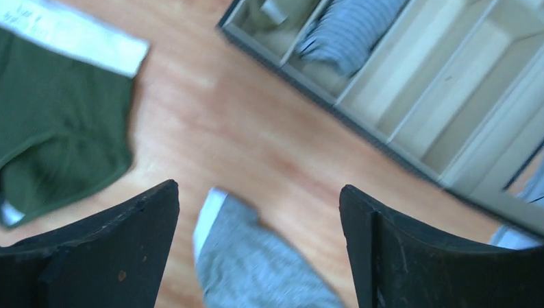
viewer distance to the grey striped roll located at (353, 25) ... 24 cm
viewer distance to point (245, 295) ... 31 cm
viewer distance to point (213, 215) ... 30 cm
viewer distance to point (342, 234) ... 32 cm
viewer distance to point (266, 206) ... 32 cm
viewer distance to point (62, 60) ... 29 cm
